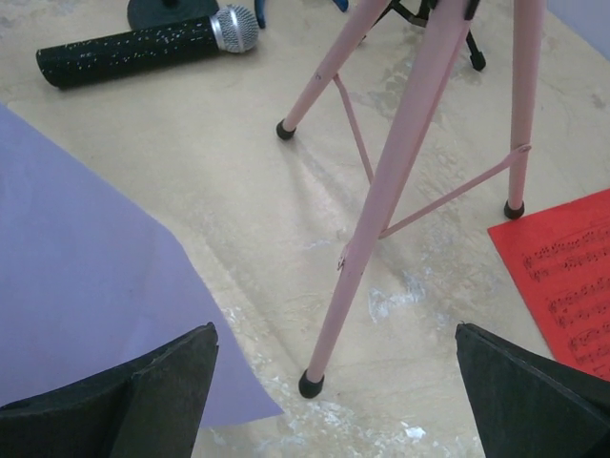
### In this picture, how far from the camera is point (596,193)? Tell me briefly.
The depth of point (596,193) is 42.5 cm.

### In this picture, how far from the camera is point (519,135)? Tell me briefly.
The depth of point (519,135) is 26.8 cm.

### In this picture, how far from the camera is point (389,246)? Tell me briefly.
The depth of point (389,246) is 40.4 cm.

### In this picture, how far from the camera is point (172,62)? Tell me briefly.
The depth of point (172,62) is 48.8 cm.

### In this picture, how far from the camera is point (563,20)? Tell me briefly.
The depth of point (563,20) is 54.1 cm.

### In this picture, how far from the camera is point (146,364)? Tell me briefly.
The depth of point (146,364) is 10.2 cm.

